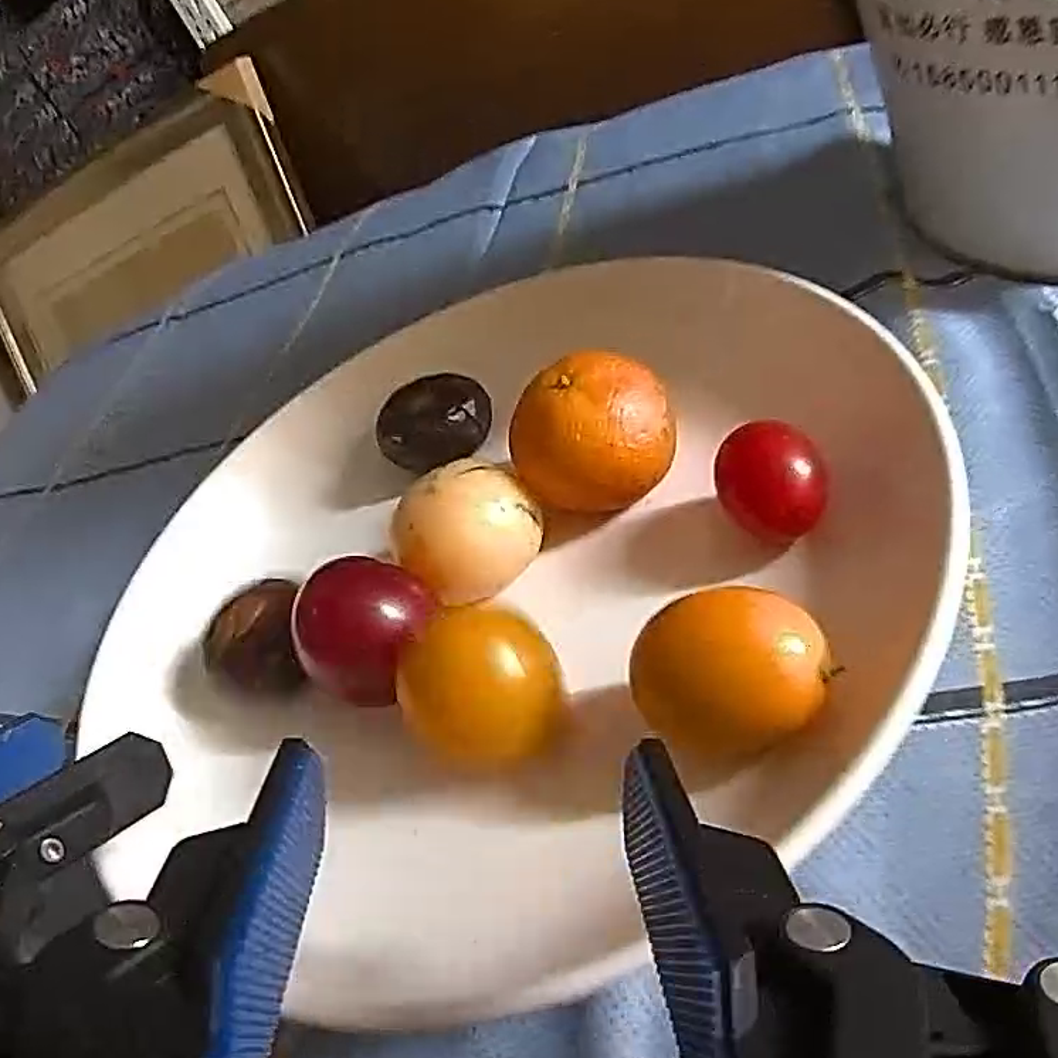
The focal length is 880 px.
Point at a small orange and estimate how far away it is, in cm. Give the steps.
Location: (480, 687)
Edges: (472, 604), (489, 771)
Span in pixels = √((489 - 472)² + (771 - 604)²) = 168 px
Actual span ≈ 3.8 cm
Distance from the camera = focal length · actual span / span in pixels = 880 · 3.8 / 168 = 19.9 cm
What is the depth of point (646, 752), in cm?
11.3
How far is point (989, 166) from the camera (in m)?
0.233
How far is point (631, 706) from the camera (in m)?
0.204
